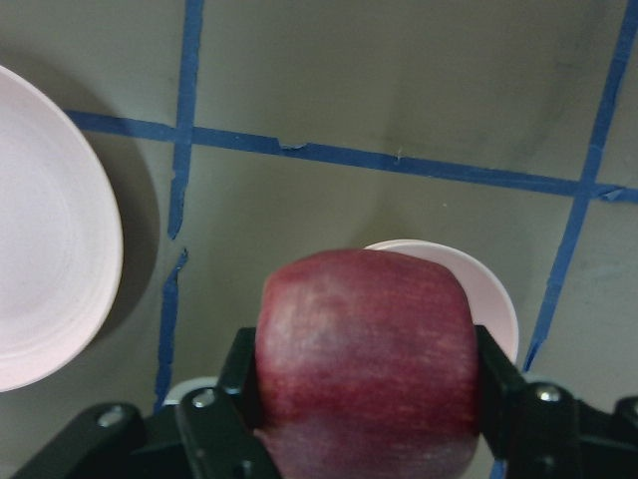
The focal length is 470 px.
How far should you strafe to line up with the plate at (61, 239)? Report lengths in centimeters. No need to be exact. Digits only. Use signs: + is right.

-17

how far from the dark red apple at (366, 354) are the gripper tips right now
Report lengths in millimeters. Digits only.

38

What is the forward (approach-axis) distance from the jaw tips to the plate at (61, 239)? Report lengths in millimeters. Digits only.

118

